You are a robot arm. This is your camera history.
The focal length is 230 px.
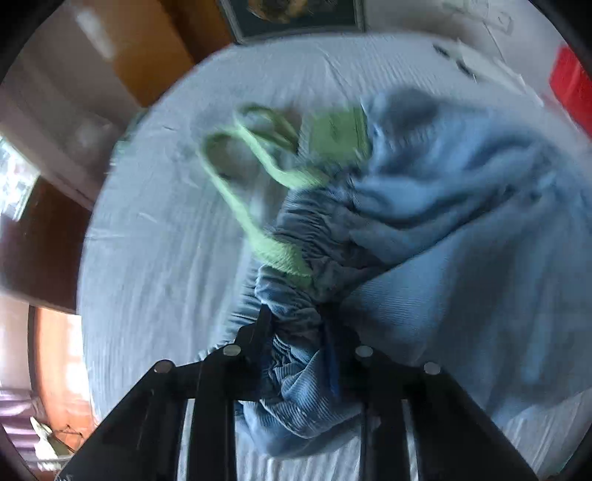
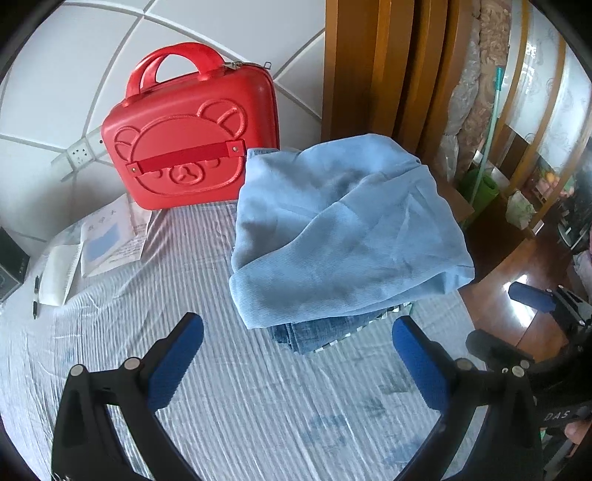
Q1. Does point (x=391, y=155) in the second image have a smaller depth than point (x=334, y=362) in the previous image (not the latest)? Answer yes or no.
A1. no

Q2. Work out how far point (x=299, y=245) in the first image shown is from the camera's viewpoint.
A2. 12.8 centimeters

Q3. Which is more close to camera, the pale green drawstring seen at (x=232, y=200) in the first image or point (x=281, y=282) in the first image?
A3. point (x=281, y=282) in the first image

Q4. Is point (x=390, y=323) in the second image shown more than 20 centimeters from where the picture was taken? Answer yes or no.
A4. yes

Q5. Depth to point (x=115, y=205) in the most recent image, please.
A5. 40.6 centimeters

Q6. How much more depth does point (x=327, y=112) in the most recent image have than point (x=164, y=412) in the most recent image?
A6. 39.7 centimeters

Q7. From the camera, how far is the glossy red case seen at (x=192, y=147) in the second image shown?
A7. 28.8 centimeters

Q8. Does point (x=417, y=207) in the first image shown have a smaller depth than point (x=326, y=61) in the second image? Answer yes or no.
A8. yes

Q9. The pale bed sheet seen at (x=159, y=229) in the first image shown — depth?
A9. 20.3 centimeters

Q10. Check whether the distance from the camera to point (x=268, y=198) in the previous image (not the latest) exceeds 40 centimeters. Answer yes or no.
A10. no

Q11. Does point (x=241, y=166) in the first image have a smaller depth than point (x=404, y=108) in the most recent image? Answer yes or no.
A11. yes

